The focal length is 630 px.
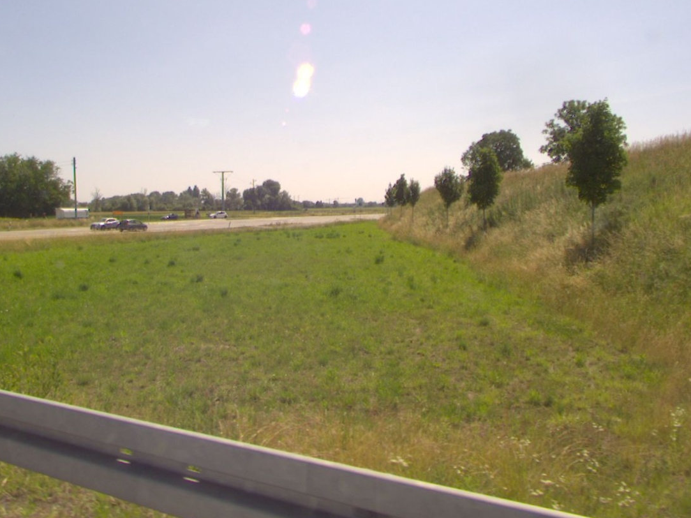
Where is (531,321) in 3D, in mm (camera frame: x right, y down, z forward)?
(5507, 1787, 20112)

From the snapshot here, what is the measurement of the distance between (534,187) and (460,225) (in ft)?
28.9

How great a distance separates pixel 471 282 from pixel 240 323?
528 inches

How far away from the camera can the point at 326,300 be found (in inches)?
941

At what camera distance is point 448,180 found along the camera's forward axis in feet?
177

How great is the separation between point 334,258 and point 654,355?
26771 millimetres

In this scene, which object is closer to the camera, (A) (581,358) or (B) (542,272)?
(A) (581,358)

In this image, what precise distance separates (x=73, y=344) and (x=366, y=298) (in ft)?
37.3

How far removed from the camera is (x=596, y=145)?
86.9 feet

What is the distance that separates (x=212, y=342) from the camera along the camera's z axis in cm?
1670

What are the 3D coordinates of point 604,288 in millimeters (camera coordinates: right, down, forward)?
(8071, 841, 21350)

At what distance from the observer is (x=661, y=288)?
19.0 metres

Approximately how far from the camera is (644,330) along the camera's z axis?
56.3 feet

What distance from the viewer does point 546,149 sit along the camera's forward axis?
2811 inches

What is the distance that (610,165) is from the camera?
26.0 metres

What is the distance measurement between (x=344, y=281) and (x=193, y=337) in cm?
1388

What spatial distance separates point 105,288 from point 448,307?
13.8 m

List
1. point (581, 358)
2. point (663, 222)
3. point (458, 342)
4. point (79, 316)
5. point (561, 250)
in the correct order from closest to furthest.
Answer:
1. point (581, 358)
2. point (458, 342)
3. point (79, 316)
4. point (663, 222)
5. point (561, 250)

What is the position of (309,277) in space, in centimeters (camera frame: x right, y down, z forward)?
(-188, 89, 3158)

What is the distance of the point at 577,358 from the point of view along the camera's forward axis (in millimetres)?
16095

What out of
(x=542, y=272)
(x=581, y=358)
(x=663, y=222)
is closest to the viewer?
(x=581, y=358)

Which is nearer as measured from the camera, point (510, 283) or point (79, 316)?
point (79, 316)
